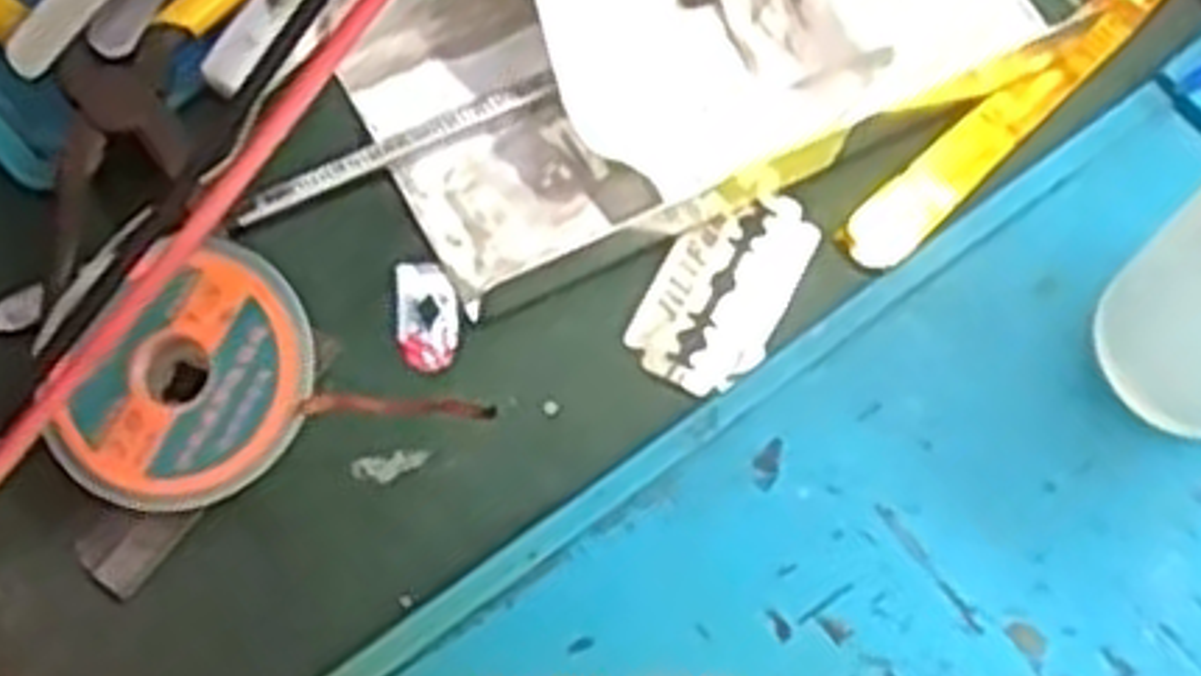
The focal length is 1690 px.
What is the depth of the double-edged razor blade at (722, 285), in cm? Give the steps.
Edge pixels: (783, 195), (678, 391)
True size ≈ 4.0 cm
Size in the image = sqrt((783 - 678)^2 + (391 - 195)^2) = 222 px
Depth = focal length * true size / size in the image = 1690 * 4.0 / 222 = 30.5 cm
